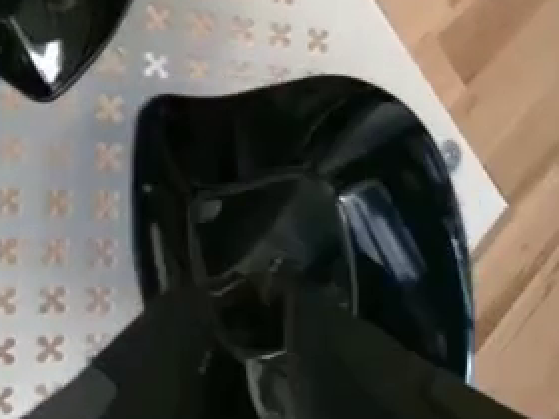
The photo places point (207, 233) at a depth of 5.1 inches.
Point (9, 233) has a depth from the camera of 5.4 inches.
The scene depth at the plate seen at (353, 219) is 5.5 inches.
The photo places point (207, 195) at a depth of 5.1 inches.
